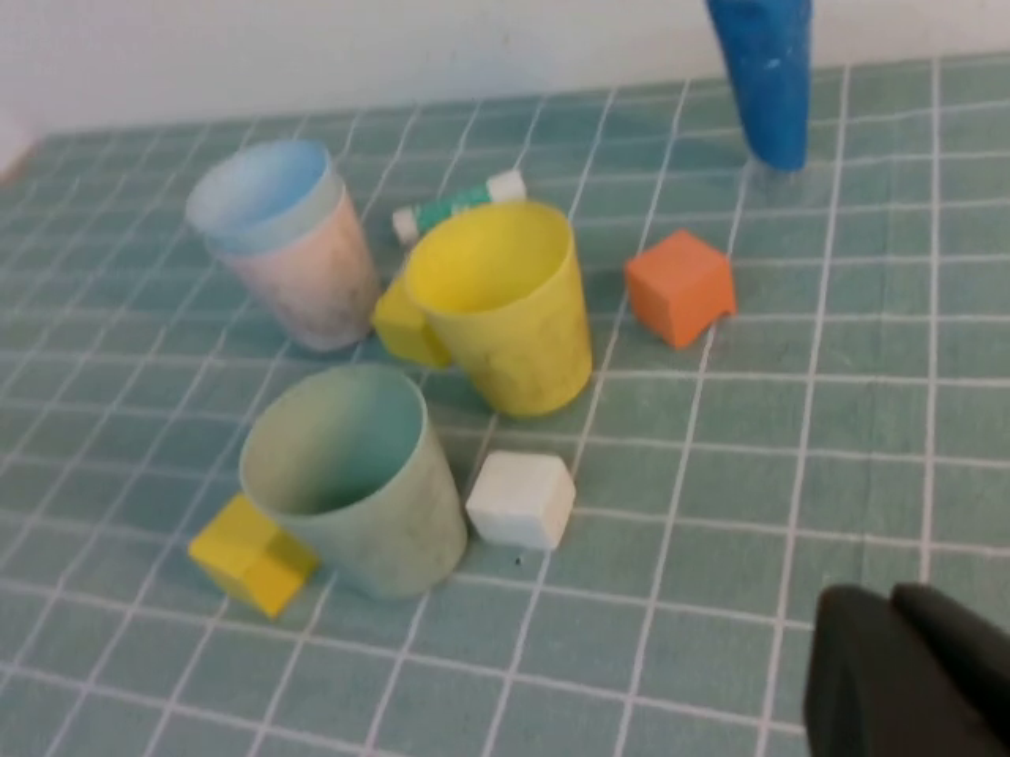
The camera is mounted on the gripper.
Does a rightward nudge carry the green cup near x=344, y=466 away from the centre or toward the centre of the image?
Toward the centre.
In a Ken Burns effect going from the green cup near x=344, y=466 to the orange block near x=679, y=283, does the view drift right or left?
Right.
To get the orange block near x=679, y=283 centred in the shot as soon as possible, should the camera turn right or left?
Right.
